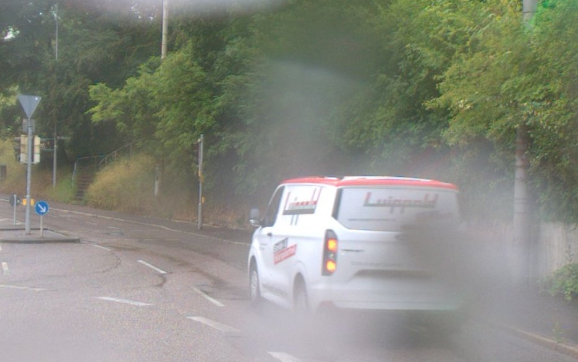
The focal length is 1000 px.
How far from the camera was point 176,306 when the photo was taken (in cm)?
1517

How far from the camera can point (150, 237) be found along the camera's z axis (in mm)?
33741

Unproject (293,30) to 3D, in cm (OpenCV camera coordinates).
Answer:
(12, -405, 2841)

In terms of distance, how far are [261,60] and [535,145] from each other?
13.0 m

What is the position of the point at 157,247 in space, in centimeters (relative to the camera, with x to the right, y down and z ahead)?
(-384, 187, 2908)

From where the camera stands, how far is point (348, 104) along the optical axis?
25.0 metres

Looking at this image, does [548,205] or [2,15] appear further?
[2,15]

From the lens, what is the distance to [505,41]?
1854 cm

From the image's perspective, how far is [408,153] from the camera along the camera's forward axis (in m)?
23.9

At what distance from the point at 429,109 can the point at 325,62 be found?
347 inches

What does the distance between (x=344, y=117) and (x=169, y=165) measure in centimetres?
2452

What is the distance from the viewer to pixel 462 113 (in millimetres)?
20159

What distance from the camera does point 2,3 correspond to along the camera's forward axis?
58.9 metres

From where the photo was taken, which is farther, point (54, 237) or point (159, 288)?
point (54, 237)

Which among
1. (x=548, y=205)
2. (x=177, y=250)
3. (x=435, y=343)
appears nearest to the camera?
(x=435, y=343)

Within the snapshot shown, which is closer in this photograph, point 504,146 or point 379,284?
point 379,284

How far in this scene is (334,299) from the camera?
36.4 ft

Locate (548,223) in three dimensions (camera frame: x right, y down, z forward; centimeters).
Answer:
(461, 73, 1807)

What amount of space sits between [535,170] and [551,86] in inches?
118

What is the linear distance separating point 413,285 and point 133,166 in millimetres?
37865

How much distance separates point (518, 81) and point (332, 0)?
13.2m

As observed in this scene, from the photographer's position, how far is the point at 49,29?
2133 inches

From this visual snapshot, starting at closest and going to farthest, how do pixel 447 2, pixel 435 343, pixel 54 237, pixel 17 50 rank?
1. pixel 435 343
2. pixel 447 2
3. pixel 54 237
4. pixel 17 50
